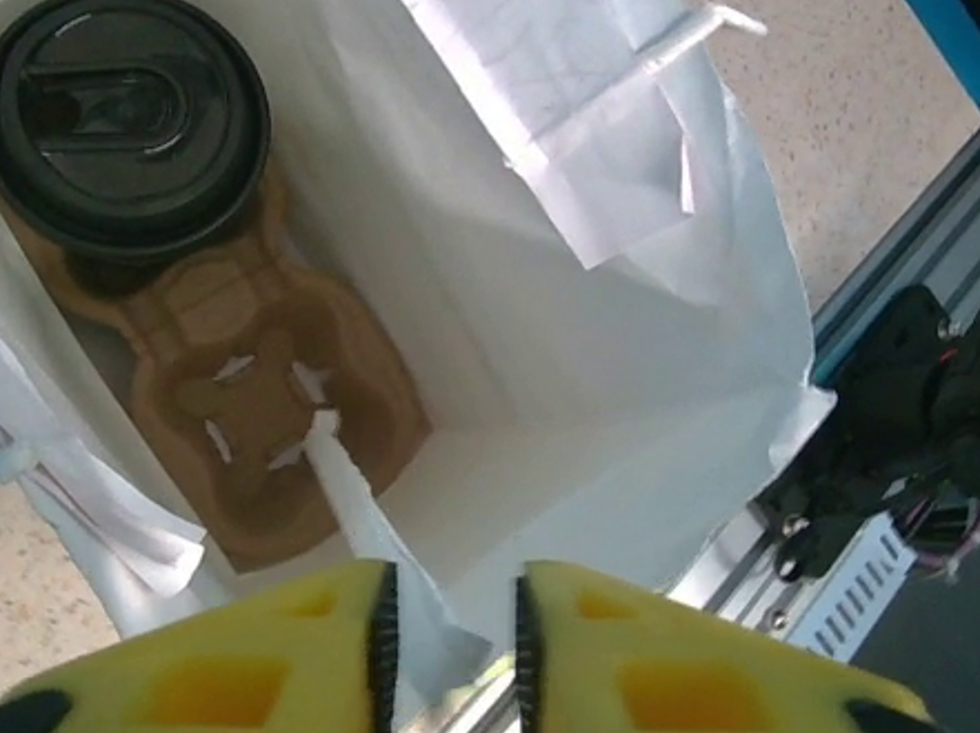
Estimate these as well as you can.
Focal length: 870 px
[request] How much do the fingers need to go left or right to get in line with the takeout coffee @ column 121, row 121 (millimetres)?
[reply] 101 millimeters to the left
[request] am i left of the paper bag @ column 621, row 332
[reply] yes
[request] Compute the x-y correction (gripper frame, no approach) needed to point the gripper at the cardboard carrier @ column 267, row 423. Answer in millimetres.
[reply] 81 millimeters to the left; 151 millimeters down
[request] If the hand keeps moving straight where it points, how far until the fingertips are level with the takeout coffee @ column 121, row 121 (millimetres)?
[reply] 184 millimeters
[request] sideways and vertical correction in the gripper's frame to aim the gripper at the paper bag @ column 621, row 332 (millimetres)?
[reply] 42 millimeters to the right; 39 millimeters down
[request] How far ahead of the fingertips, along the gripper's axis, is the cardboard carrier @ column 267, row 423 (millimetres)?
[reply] 238 millimeters
